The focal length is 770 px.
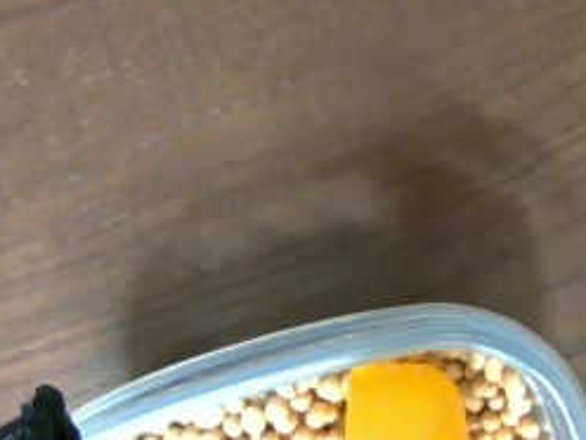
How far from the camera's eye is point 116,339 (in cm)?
28.3

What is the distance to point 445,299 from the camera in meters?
0.270

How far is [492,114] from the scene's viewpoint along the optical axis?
0.260 meters

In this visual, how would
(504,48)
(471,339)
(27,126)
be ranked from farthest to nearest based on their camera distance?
1. (27,126)
2. (504,48)
3. (471,339)

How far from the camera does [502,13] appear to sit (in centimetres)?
25.6

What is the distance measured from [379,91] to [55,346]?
142mm

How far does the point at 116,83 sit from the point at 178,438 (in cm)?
12.0

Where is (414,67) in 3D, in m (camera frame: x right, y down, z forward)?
(0.042, -0.053, 0.262)

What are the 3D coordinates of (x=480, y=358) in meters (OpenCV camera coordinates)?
(0.052, 0.038, 0.210)

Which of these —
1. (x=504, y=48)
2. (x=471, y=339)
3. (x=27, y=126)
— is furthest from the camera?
(x=27, y=126)

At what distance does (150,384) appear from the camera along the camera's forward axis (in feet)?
0.698

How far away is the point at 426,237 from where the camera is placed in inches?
10.54

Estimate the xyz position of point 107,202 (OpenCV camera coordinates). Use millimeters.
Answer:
(-61, -7, 278)

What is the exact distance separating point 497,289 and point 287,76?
10.5cm

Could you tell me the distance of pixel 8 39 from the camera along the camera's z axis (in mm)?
275

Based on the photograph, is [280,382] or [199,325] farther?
[199,325]

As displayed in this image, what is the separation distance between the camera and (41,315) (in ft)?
0.934

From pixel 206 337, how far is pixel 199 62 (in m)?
0.095

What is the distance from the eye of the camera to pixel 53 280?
0.928 ft

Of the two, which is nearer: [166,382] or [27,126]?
[166,382]

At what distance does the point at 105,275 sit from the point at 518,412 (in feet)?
0.483

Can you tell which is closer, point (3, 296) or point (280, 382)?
point (280, 382)

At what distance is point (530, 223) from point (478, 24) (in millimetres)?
73
